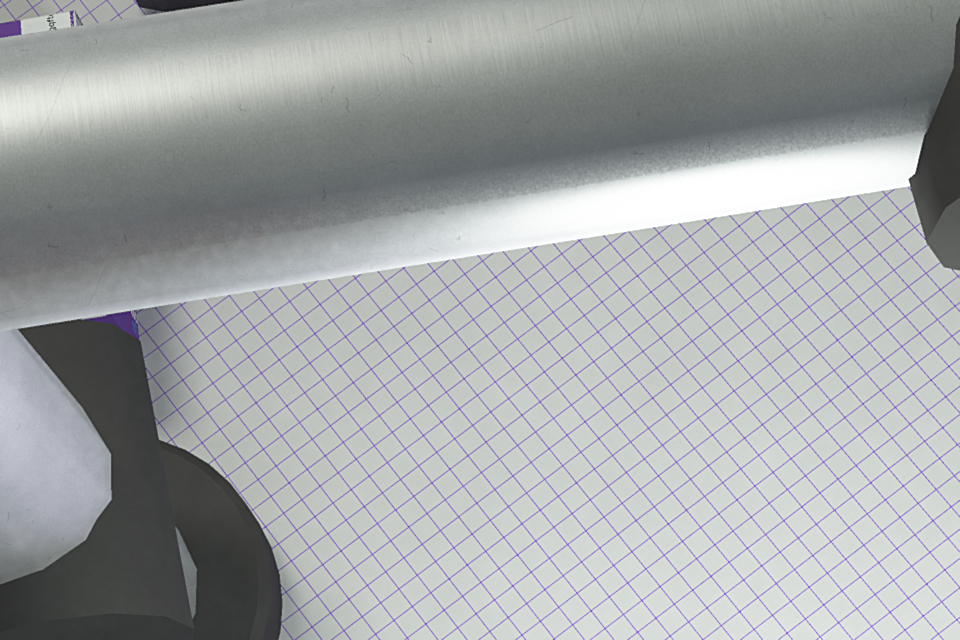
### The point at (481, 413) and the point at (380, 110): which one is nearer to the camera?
The point at (380, 110) is closer to the camera.

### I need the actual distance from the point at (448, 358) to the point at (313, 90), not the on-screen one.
466 mm or so.

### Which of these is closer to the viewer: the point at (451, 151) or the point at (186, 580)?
The closer one is the point at (451, 151).

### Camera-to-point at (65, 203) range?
825 mm.

